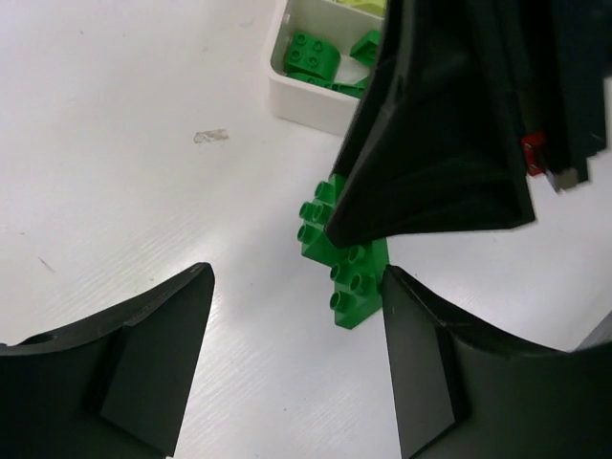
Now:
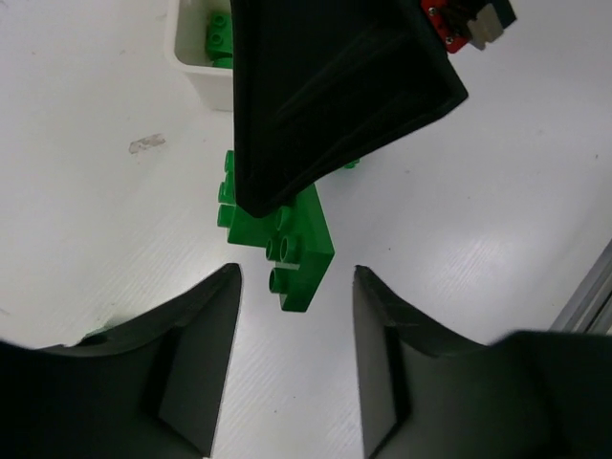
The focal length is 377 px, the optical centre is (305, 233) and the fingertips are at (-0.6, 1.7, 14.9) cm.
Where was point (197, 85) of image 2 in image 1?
[272, 91]
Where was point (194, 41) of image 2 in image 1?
[280, 53]
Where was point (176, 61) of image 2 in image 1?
[270, 69]
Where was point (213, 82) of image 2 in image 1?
[288, 92]
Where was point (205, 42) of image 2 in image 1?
[284, 54]
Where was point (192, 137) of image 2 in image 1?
[253, 138]
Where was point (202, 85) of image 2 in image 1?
[276, 93]
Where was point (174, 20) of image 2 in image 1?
[275, 33]
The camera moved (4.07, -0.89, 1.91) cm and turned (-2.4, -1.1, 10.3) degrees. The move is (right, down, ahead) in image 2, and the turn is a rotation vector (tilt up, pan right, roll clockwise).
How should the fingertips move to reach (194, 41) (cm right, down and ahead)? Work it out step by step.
In image 1: (280, 53)
Lens distortion: small
Without the rotation = (280, 53) rotated by (2.4, 1.1, -10.3) degrees = (253, 41)
Disparity in x = 253 − 194 = 59 px
Pixels from centre = 253 − 305 = -52 px
Depth = (focal length × move right − pixels from centre × move ahead) / disparity = (377 × 4.07 − (-52) × 1.91) / 59 = (1534.39 − (-99.32)) / 59 = 1633.71 / 59 = 27.7 cm
Right of the camera ≈ -8.2 cm
Down from the camera ≈ -14.3 cm
From the fingertips = (right, down, depth) − fingertips = (-8.2, -14.3, 27.7) − (-0.6, 1.7, 14.9) = (-7.6, -16.0, 12.8) cm
Between the fingers? no
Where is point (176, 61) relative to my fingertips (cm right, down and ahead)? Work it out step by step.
In image 1: (270, 69)
Lens distortion: small
Without the rotation = (270, 69) rotated by (2.4, 1.1, -10.3) degrees = (246, 59)
Disparity in x = 246 − 176 = 70 px
Pixels from centre = 246 − 305 = -59 px
Depth = (focal length × move right − pixels from centre × move ahead) / disparity = (377 × 4.07 − (-59) × 1.91) / 70 = (1534.39 − (-112.69)) / 70 = 1647.08 / 70 = 23.5 cm
Right of the camera ≈ -8.1 cm
Down from the camera ≈ -10.8 cm
From the fingertips = (right, down, depth) − fingertips = (-8.1, -10.8, 23.5) − (-0.6, 1.7, 14.9) = (-7.5, -12.5, 8.6) cm
Between the fingers? no
